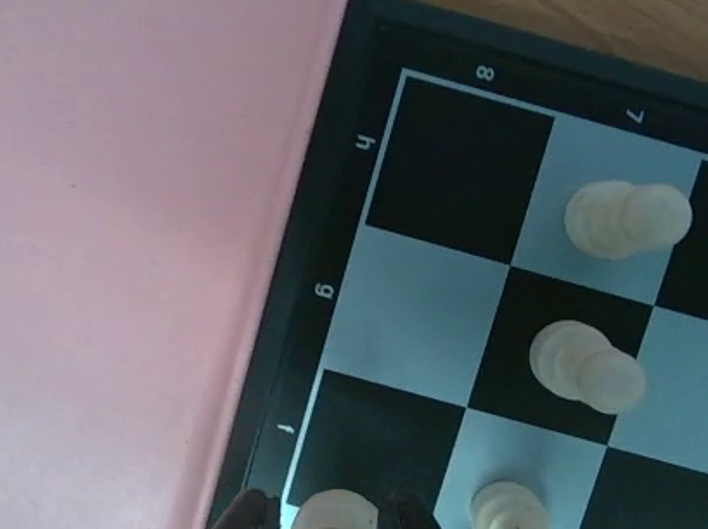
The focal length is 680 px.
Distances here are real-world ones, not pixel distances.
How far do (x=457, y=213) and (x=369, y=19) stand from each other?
4.3 centimetres

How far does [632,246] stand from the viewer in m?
0.124

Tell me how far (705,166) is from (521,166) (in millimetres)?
38

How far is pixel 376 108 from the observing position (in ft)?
0.461

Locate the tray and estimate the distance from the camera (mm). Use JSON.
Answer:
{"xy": [30, 223], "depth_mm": 155}

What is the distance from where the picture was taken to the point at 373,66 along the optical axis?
0.459ft

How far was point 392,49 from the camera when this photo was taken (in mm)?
140

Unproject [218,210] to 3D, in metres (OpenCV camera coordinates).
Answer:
(-0.031, -0.012, 0.155)

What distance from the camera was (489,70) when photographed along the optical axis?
0.461 feet

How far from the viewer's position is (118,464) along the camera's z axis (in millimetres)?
158

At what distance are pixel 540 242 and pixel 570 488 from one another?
0.176ft

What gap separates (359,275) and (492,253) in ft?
0.092

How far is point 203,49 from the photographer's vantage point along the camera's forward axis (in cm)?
15.3

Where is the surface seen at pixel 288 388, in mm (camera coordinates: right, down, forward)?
(-14, 27, 144)

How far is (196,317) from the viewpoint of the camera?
6.15 inches
